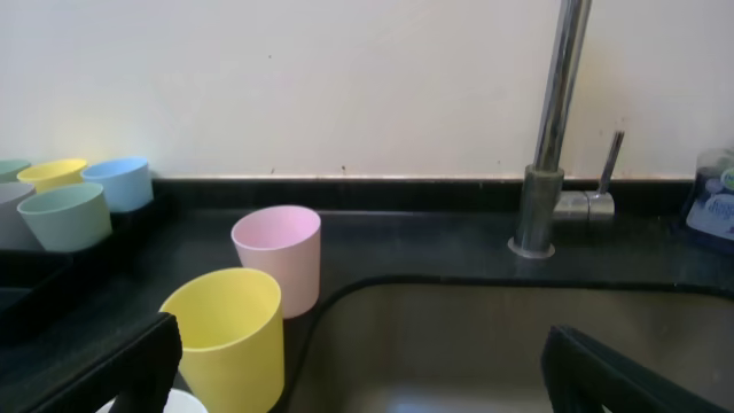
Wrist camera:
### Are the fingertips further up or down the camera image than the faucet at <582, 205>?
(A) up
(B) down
B

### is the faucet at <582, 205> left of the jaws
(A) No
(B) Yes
A

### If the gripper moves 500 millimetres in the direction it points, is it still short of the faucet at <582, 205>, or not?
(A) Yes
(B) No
B

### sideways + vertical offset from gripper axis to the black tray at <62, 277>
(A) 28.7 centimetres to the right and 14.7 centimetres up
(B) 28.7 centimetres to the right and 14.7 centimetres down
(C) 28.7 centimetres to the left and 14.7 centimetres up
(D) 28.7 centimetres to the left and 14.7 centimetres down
D

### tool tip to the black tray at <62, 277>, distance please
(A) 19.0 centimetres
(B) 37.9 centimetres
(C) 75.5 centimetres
B

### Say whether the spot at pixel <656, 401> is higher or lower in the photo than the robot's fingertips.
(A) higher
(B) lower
B

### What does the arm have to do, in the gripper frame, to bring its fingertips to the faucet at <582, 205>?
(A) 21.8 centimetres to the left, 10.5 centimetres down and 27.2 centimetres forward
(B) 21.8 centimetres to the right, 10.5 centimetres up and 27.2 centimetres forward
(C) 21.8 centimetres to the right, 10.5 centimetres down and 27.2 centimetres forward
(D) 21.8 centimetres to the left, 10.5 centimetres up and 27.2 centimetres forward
C

